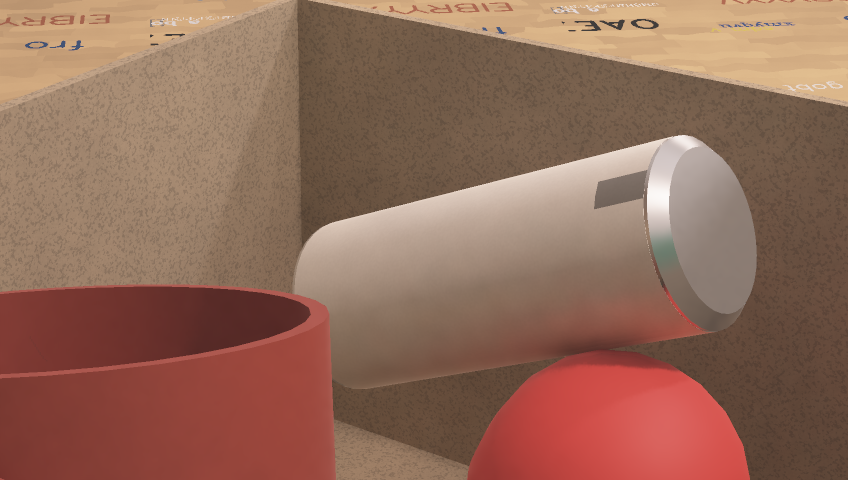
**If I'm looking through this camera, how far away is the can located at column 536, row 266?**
43.1 cm

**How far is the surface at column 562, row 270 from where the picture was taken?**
42.6 cm

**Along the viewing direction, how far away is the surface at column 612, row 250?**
41.6 cm

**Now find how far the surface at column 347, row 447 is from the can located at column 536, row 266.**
20.5 cm

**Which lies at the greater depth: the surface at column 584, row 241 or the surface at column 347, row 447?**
The surface at column 347, row 447

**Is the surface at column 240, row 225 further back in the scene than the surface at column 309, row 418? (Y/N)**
Y

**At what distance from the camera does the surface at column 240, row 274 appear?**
58.0 cm

